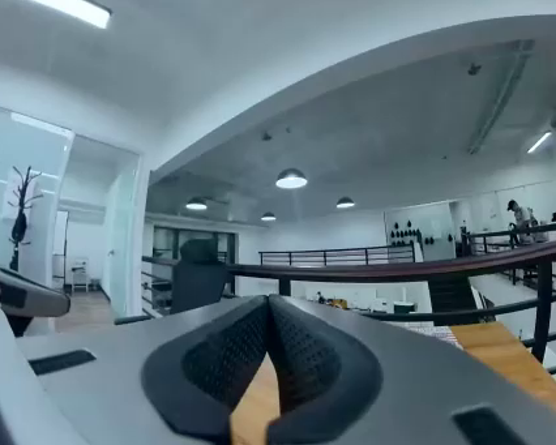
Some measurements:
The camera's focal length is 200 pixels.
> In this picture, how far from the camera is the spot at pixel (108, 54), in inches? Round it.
75
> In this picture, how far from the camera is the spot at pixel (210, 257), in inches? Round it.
52
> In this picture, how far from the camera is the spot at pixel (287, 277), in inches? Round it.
46
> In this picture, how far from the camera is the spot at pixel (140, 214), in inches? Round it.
102
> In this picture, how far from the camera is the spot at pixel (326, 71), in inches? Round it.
48
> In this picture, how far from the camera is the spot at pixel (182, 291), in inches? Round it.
53
